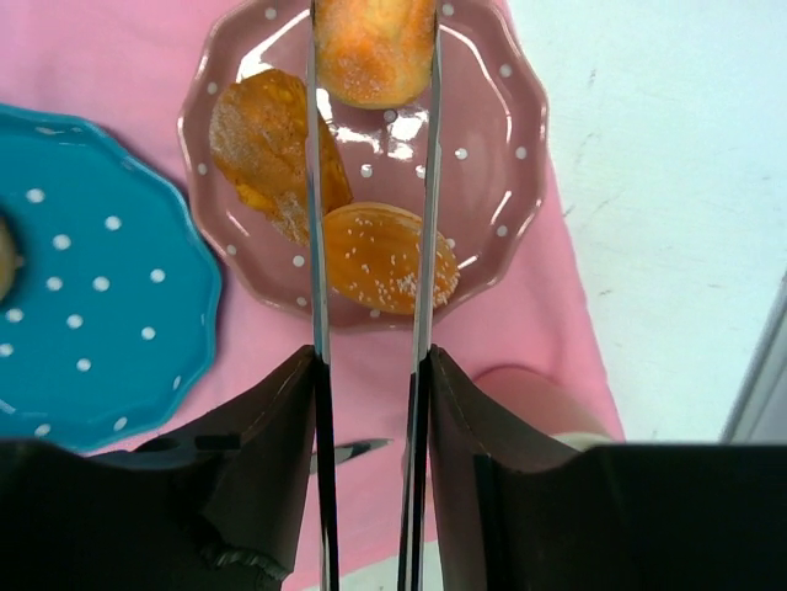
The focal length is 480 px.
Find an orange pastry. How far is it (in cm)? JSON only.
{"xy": [258, 120], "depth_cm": 23.6}
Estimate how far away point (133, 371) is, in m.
0.293
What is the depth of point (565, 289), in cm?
30.2
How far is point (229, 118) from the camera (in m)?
0.240
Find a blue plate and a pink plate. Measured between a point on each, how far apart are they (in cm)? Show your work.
Blue plate: pixel (107, 313), depth ≈ 28.2 cm
Pink plate: pixel (493, 140), depth ≈ 27.2 cm
Gap in the image plane ≈ 24.6 cm
Depth gap = 28.2 - 27.2 = 1.0 cm
Distance = sqrt(gap in the image plane^2 + depth gap^2) = sqrt(24.6^2 + 1.0^2) = 24.6 cm
